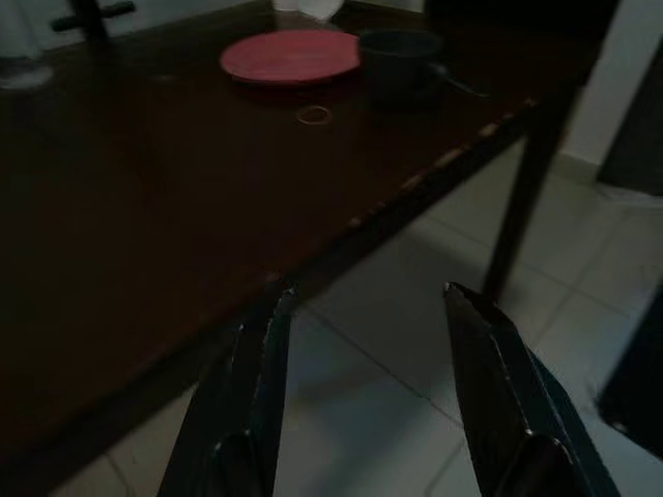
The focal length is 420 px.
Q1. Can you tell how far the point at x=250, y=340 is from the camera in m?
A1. 0.081 m

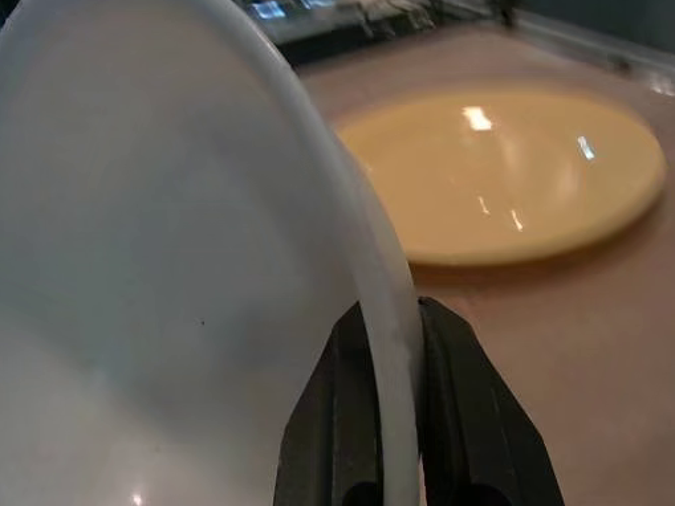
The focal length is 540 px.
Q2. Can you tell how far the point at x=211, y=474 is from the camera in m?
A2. 0.140 m

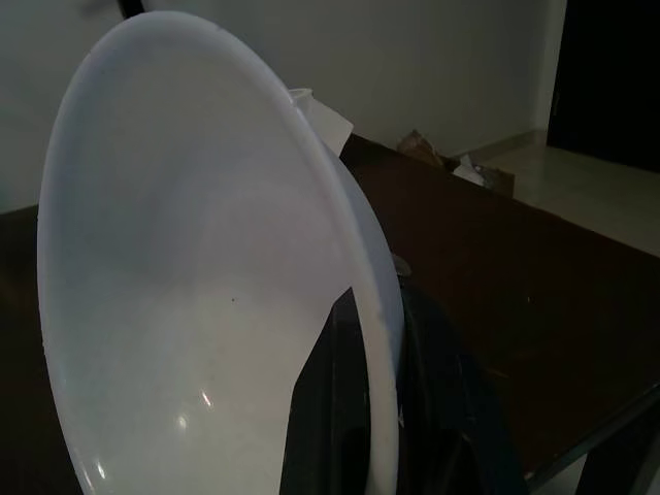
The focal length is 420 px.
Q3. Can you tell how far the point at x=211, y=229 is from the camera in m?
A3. 0.144 m

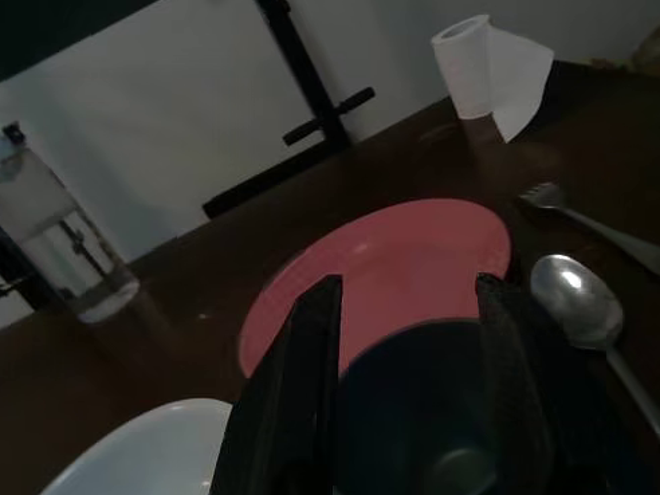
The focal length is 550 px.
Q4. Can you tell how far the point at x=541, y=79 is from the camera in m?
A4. 0.484 m

